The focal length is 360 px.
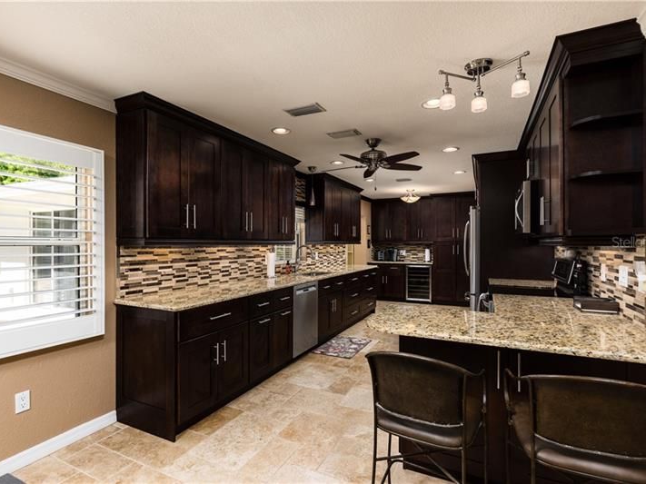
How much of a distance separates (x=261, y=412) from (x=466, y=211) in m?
6.64

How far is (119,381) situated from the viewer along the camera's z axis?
2.80 m

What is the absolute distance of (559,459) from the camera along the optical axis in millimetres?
1428

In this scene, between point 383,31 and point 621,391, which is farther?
point 383,31

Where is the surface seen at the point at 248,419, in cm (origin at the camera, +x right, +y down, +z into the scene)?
(-59, 140, 283)

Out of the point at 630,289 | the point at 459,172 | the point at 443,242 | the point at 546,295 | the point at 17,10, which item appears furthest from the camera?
the point at 443,242

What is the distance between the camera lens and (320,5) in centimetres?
170

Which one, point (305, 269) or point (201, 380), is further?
point (305, 269)

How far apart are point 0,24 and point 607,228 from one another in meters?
3.39

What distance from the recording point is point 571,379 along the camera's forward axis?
4.48ft

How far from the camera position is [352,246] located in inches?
312

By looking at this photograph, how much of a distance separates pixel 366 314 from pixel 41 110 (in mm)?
5396

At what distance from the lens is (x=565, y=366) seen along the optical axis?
6.26ft

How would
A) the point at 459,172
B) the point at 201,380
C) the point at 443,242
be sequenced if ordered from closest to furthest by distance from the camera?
the point at 201,380 < the point at 459,172 < the point at 443,242

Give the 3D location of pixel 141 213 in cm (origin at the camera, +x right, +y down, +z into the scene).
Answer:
(-138, -21, 269)

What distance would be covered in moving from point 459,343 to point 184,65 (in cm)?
236

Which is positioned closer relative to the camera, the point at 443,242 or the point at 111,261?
the point at 111,261

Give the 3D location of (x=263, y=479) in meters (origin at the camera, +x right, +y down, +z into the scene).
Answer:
(-0.35, 1.40, 2.12)

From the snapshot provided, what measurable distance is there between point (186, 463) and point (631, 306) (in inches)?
114

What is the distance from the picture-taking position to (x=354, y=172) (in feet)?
18.5

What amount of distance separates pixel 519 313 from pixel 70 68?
335 cm

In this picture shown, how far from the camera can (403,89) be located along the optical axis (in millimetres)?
2627

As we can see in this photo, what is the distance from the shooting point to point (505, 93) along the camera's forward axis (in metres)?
2.71
